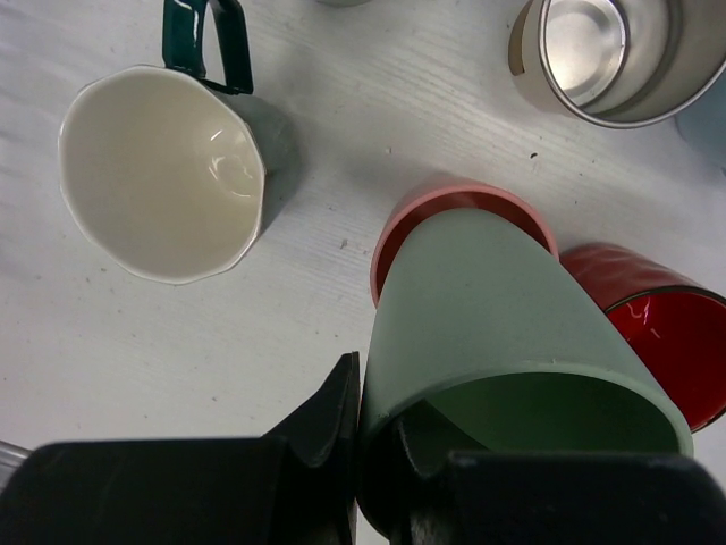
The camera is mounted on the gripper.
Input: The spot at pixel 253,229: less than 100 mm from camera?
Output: no
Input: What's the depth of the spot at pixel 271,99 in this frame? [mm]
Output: 262 mm
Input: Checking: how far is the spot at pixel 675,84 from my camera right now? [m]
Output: 0.193 m
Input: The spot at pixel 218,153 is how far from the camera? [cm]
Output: 27.4 cm
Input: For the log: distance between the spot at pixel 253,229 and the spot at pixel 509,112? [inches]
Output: 6.6 in
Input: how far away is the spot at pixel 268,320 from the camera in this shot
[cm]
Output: 31.8 cm
